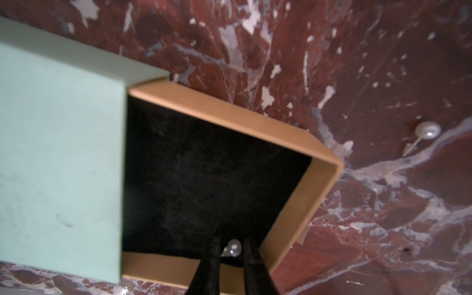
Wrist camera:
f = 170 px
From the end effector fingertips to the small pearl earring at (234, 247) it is 0.3 cm.
